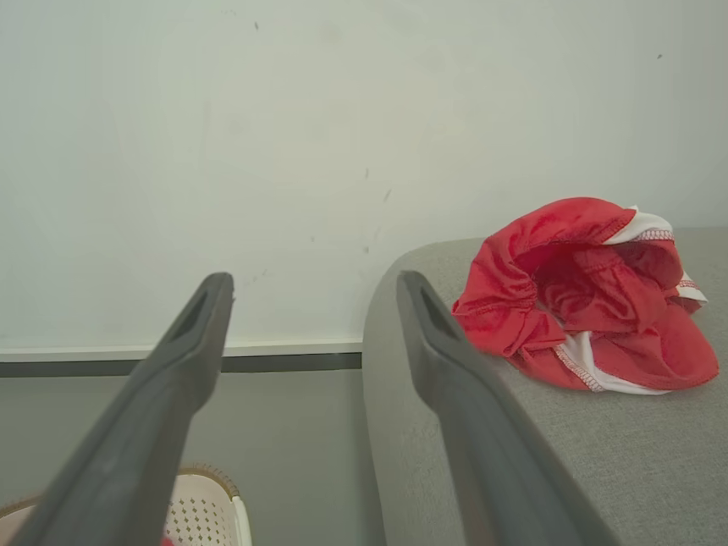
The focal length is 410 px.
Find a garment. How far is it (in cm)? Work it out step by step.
Location: (576, 306)
Opposite edges: (582, 389), (591, 198)
Size in the image = sqrt((591 - 582)^2 + (389 - 198)^2) = 191 px
True size ≈ 13.4 cm
Depth = focal length * true size / size in the image = 410 * 13.4 / 191 = 28.8 cm
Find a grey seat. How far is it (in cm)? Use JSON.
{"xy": [725, 462], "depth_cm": 22.4}
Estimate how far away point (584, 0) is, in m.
0.516
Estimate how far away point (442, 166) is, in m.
0.616
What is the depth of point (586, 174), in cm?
62.1
